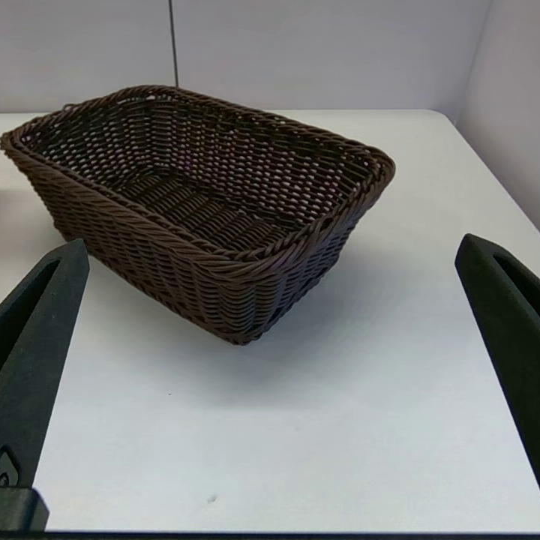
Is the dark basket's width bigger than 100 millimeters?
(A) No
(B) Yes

(B) Yes

